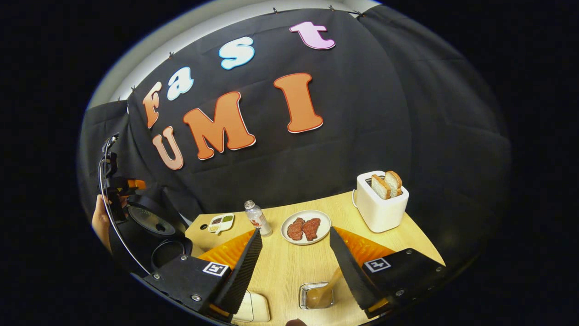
[INFO] distance camera to the little condiment dish located at (x=221, y=222): 67.0 centimetres.
[INFO] d(the little condiment dish located at (x=221, y=222), point (x=369, y=208)): 70.7 centimetres.
[INFO] estimated depth of the small bottle located at (x=257, y=220): 49.1 centimetres.
[INFO] distance to point (x=351, y=103) minus distance to the white toaster located at (x=381, y=203): 24.1 centimetres.
[INFO] distance from camera to point (x=323, y=273): 30.2 centimetres.
[INFO] the wooden table located at (x=400, y=235) range from camera: 32.2 centimetres.
[INFO] depth to point (x=369, y=208): 41.0 centimetres.
